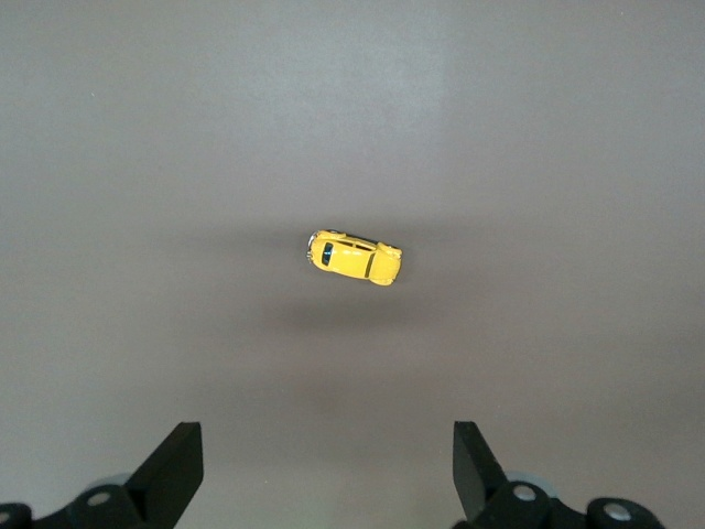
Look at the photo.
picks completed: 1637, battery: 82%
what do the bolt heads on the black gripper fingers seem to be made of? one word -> metal
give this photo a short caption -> toy between gripper fingers' reach
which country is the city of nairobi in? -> kenya
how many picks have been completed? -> 1637 picks
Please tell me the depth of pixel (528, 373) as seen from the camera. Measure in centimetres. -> 55.6
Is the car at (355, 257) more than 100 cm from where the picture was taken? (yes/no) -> No.
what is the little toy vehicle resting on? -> a plain grey surface
